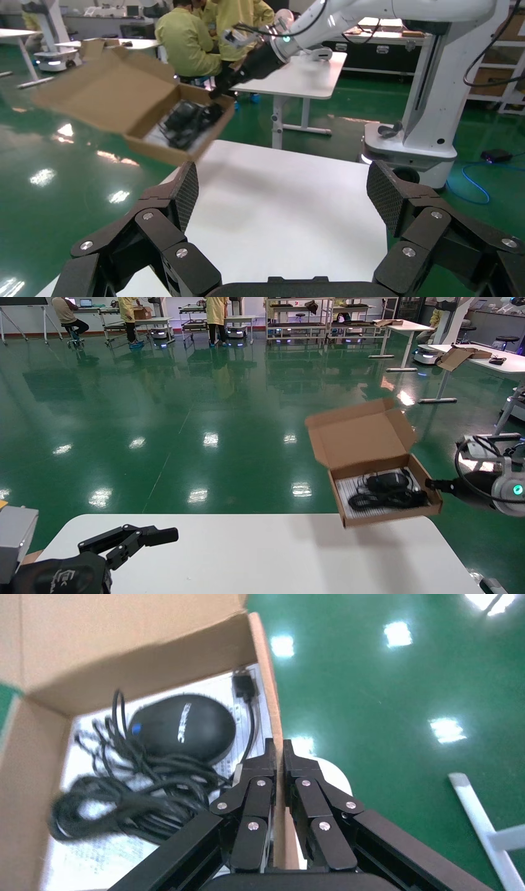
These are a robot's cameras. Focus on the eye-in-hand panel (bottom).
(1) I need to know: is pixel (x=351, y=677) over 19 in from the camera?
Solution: yes
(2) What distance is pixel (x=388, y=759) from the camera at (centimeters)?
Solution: 101.4 cm.
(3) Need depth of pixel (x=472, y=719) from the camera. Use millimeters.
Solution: I'd say 1049 mm.
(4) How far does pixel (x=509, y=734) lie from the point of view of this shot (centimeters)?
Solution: Maybe 101.6 cm.
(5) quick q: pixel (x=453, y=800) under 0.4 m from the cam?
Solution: no
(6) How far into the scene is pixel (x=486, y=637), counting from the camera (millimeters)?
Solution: Looks like 1189 mm.
